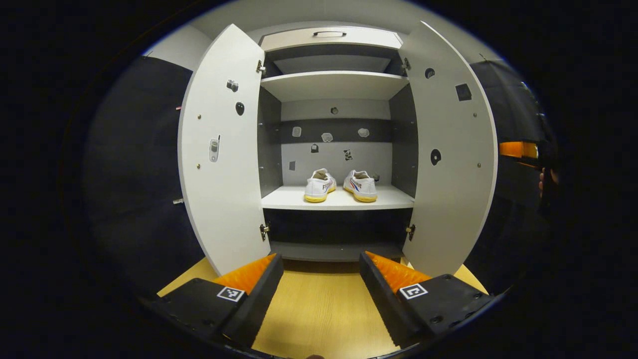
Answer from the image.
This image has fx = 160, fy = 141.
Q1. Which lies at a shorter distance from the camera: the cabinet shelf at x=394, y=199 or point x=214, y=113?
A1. Point x=214, y=113

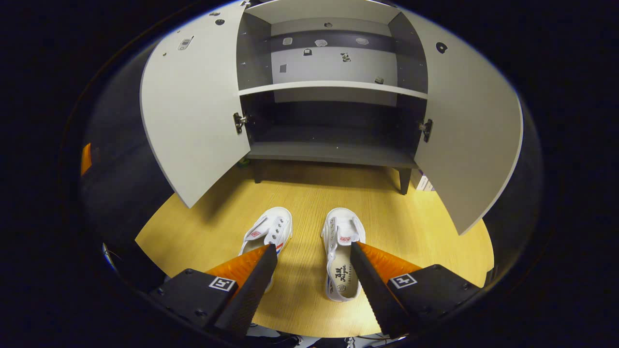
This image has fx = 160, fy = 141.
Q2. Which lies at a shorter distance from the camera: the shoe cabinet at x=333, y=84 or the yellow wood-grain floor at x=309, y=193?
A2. The shoe cabinet

